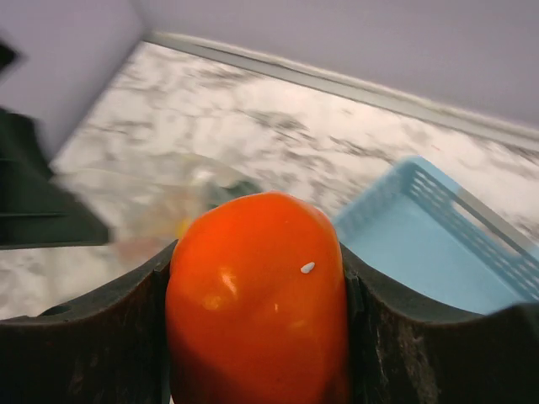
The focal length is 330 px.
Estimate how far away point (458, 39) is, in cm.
37.8
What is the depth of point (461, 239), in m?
0.386
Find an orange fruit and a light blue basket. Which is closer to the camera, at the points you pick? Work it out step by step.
Orange fruit: at (257, 330), depth ≈ 8.4 cm
Light blue basket: at (408, 226), depth ≈ 41.7 cm
Depths: 8.4 < 41.7
Answer: orange fruit
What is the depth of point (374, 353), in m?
0.075
